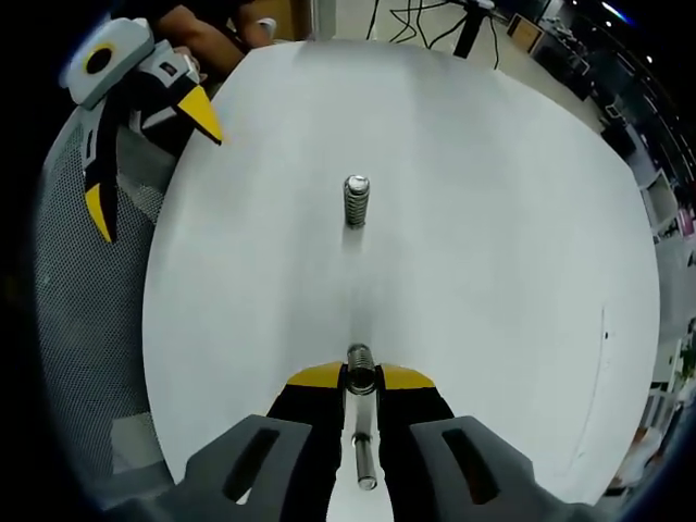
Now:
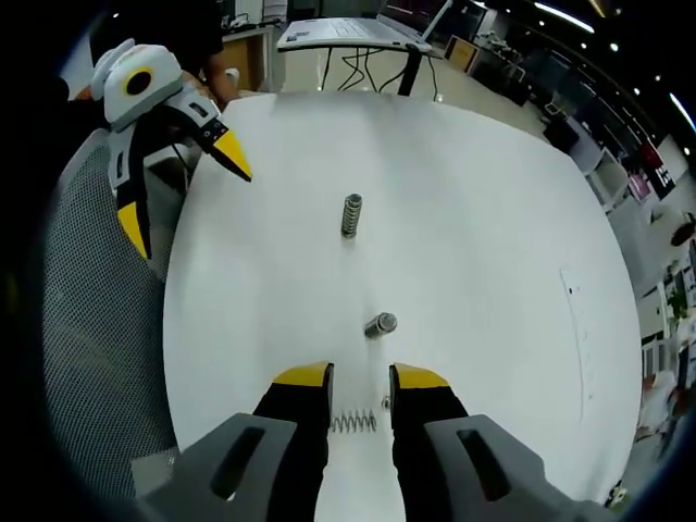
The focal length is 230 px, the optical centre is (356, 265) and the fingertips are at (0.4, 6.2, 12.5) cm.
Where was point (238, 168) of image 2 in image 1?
[206, 130]
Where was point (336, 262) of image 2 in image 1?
[337, 254]
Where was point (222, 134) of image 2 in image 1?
[188, 92]
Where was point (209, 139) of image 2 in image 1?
[176, 99]
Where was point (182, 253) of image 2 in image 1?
[168, 224]
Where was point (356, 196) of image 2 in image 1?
[361, 182]
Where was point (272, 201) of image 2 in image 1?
[274, 171]
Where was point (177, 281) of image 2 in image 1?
[160, 256]
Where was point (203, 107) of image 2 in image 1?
[174, 64]
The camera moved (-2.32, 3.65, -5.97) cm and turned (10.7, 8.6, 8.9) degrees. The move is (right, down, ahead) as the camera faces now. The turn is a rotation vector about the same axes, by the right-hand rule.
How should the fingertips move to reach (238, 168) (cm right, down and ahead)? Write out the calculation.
In image 1: (206, 130)
Lens distortion: too large to triangulate
Depth by eye ≈ 16.6 cm
Right of the camera ≈ -10.0 cm
Down from the camera ≈ -8.3 cm
Offset = (right, down, depth) − fingertips = (-10.0, -8.3, 16.6) − (0.4, 6.2, 12.5) = (-10.4, -14.5, 4.1) cm
Between the fingers? no
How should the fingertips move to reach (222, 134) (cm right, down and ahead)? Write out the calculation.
In image 1: (188, 92)
Lens distortion: too large to triangulate
Depth by eye ≈ 15.2 cm
Right of the camera ≈ -11.7 cm
Down from the camera ≈ -11.4 cm
Offset = (right, down, depth) − fingertips = (-11.7, -11.4, 15.2) − (0.4, 6.2, 12.5) = (-12.1, -17.6, 2.7) cm
Between the fingers? no
